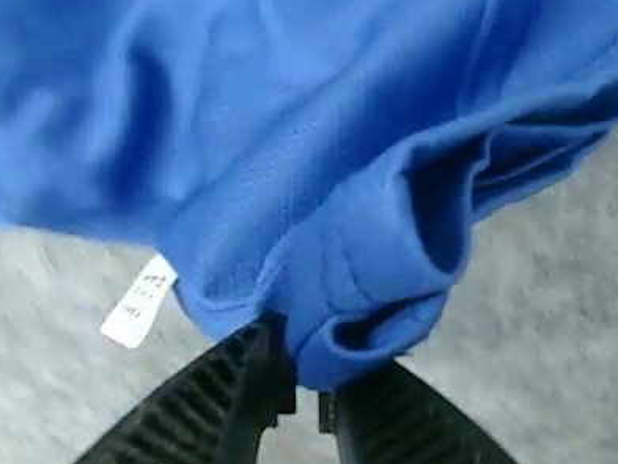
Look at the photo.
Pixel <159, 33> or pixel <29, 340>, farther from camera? pixel <29, 340>
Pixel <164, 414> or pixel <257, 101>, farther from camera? pixel <257, 101>
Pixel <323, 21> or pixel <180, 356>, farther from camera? pixel <180, 356>
